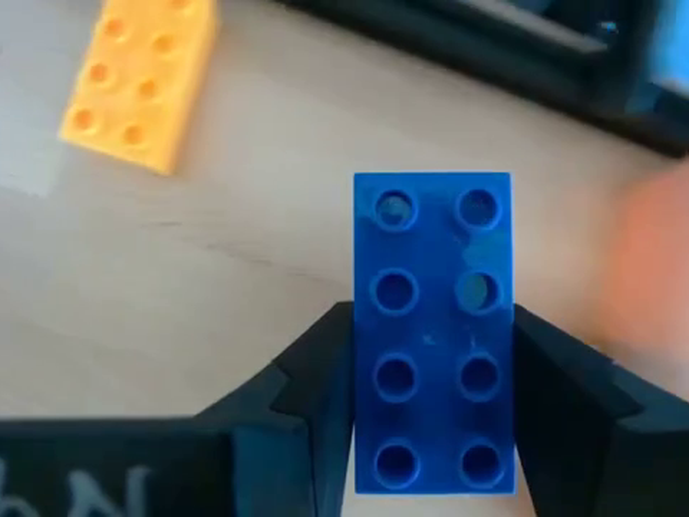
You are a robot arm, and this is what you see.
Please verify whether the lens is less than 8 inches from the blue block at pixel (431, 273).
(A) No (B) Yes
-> (B) Yes
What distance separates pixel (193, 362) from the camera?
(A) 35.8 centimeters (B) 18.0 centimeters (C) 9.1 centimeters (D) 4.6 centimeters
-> (B) 18.0 centimeters
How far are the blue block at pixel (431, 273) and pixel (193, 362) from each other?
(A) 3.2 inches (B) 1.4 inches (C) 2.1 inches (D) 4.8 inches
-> (D) 4.8 inches
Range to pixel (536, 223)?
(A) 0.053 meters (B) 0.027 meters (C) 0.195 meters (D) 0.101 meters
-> (C) 0.195 meters
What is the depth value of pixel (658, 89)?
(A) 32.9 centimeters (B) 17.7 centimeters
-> (B) 17.7 centimeters
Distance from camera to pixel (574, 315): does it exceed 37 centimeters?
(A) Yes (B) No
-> (B) No
